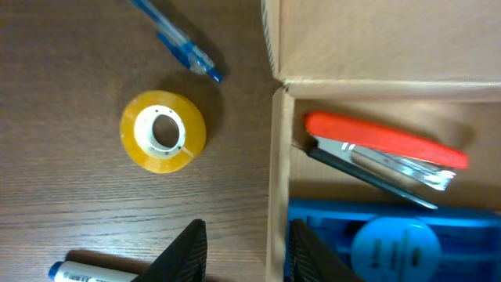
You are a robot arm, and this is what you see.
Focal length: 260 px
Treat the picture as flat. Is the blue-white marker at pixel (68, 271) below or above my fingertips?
Below
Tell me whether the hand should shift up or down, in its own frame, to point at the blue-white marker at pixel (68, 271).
Down
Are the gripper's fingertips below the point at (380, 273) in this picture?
No
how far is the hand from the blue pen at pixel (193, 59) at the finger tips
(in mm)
122 millimeters
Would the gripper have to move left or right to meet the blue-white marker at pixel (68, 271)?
Left
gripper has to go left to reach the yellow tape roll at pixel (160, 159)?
Yes
